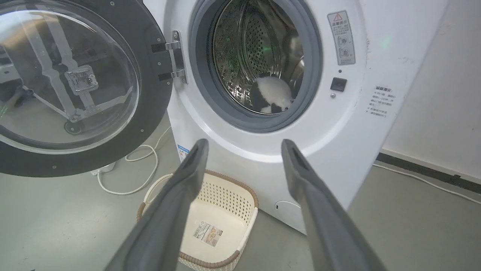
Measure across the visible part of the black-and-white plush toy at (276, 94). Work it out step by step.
Real size ≈ 14.7 cm
Edge pixels: (250, 94), (291, 94)
Size in pixels = 291 − 250 = 41 px
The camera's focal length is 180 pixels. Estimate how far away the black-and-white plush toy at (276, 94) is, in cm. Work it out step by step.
Distance from the camera = focal length × real size ÷ size in pixels = 180 × 14.7 ÷ 41 = 64.5 cm
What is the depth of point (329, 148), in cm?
36.9
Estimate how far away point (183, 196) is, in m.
0.075
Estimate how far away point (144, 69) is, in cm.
45.3
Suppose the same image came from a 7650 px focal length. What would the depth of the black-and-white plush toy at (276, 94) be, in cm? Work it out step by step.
Distance from the camera = focal length × real size ÷ size in pixels = 7650 × 14.7 ÷ 41 = 2742.8 cm
